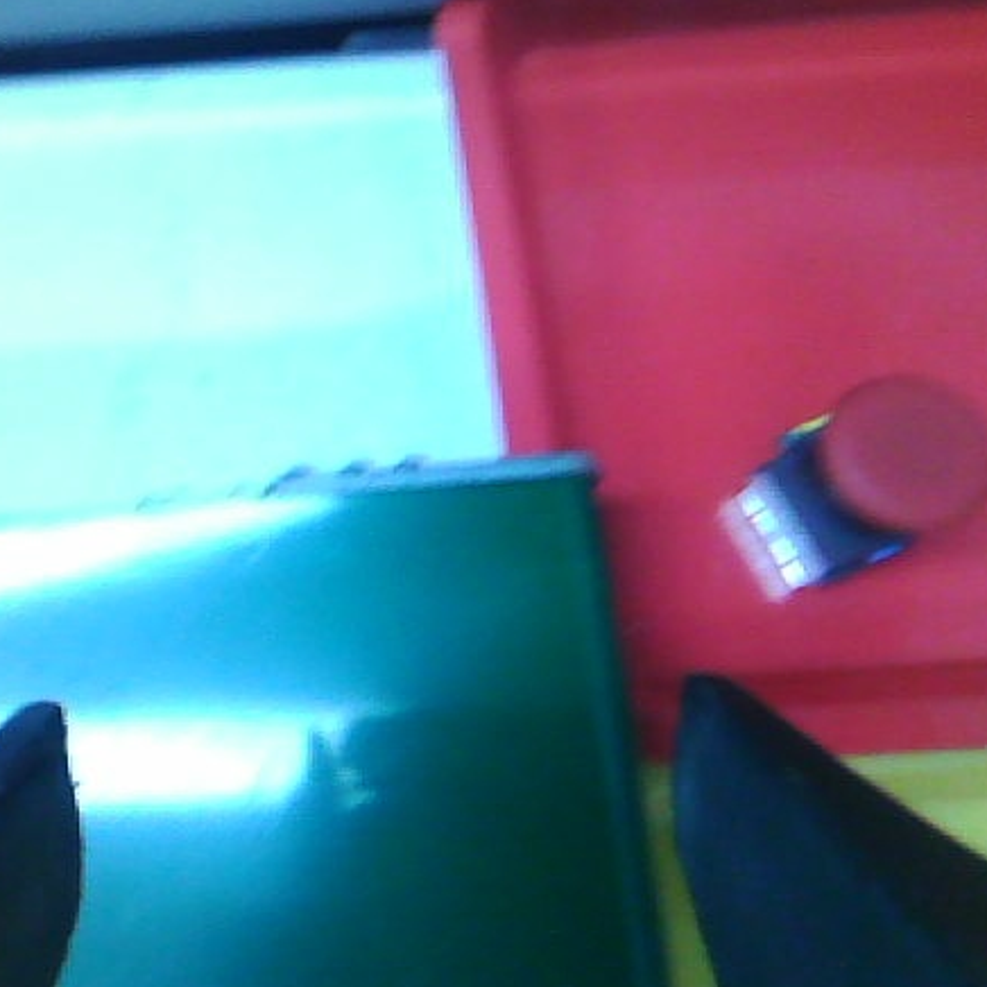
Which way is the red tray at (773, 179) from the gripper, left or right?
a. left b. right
b.
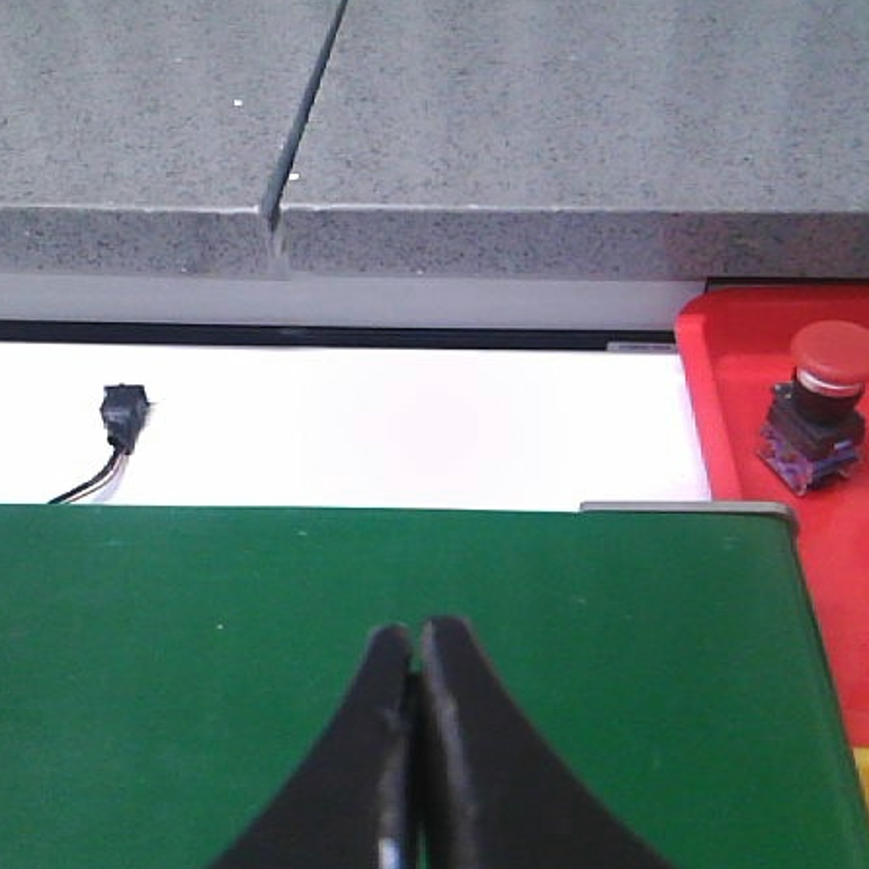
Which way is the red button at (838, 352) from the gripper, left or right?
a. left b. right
b.
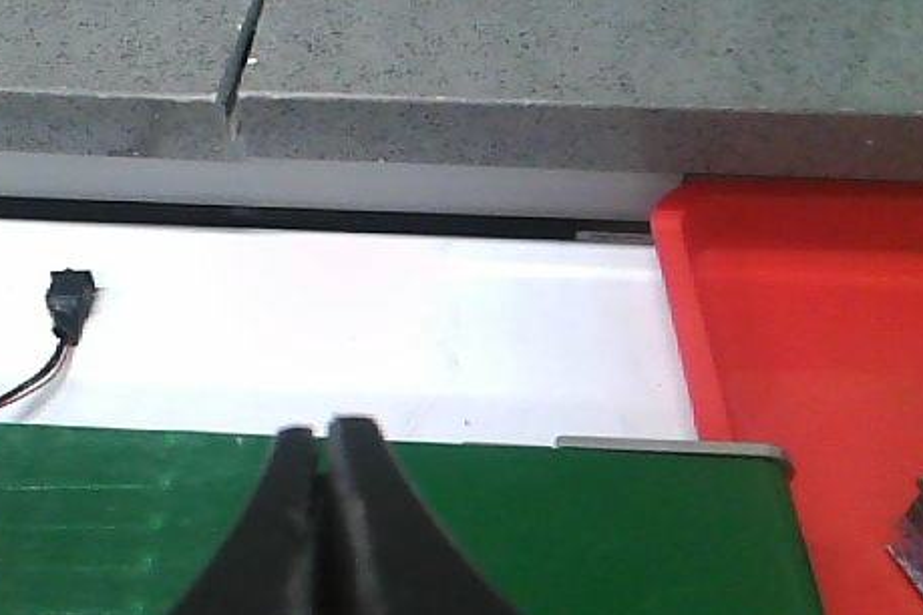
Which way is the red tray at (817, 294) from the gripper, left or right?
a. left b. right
b.
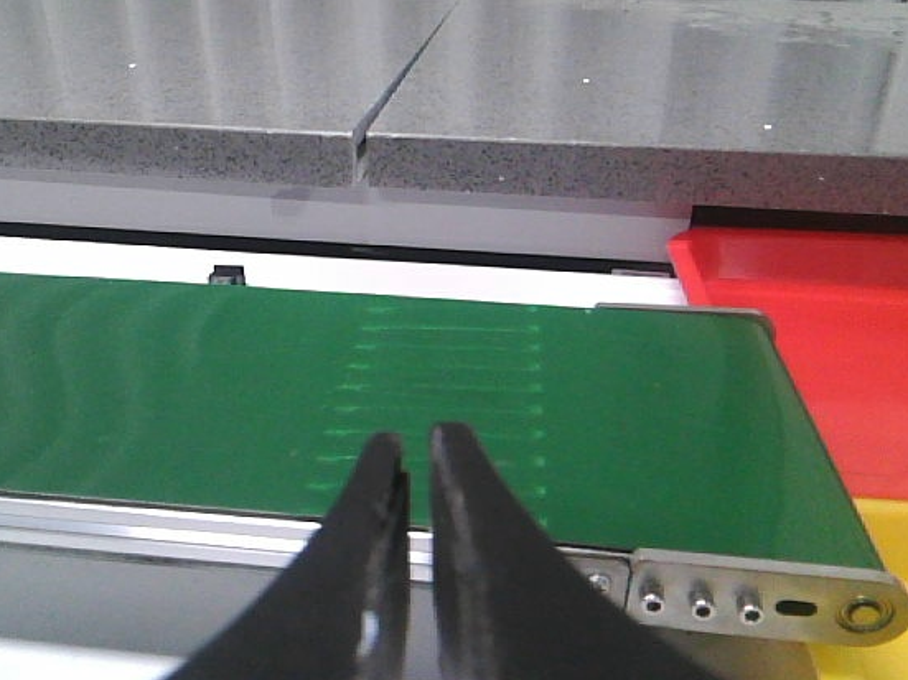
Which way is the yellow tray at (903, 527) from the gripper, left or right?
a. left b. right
b.
